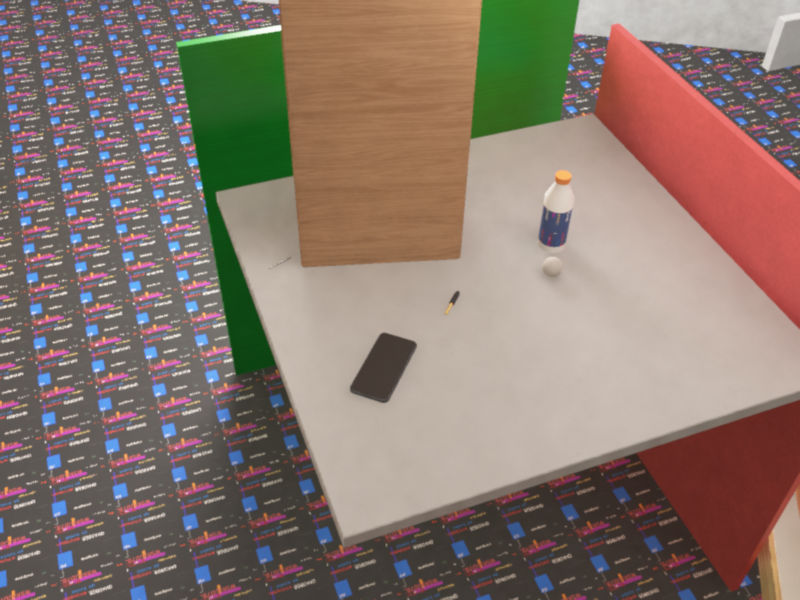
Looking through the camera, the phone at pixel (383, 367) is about five feet away.
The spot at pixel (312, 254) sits six feet from the camera.
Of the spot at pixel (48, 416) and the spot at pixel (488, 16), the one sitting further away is the spot at pixel (48, 416).
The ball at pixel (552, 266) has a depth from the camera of six feet.
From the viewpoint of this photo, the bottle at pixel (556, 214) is six feet away.
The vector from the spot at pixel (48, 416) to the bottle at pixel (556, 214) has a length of five feet.
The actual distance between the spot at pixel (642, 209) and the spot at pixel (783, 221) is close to one foot.
